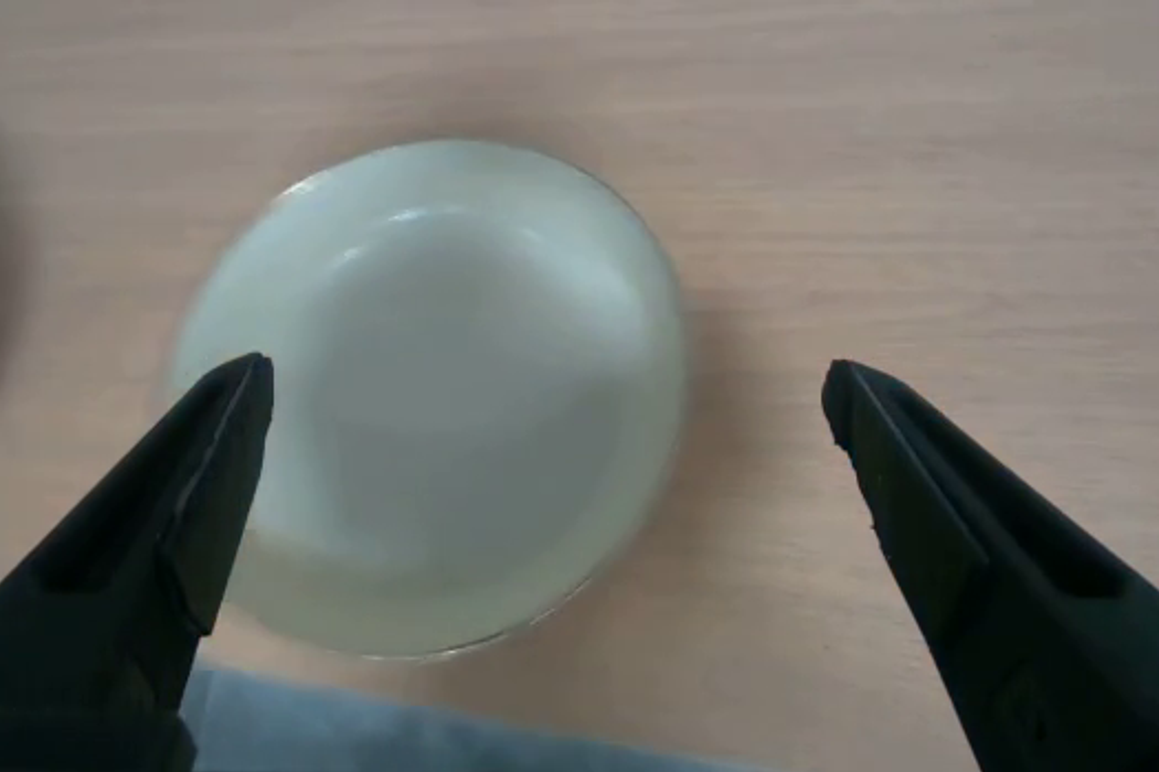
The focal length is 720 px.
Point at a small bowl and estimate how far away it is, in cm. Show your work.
Position in the image: (447, 283)
Edge pixels: (369, 156), (508, 630)
Apparent size = √((508 − 369)² + (630 − 156)²) = 494 px
Actual size ≈ 12.6 cm
Depth = focal length × actual size / apparent size = 720 × 12.6 / 494 = 18.4 cm
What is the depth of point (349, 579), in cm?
16.7
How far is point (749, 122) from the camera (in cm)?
20.0
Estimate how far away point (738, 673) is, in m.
0.145
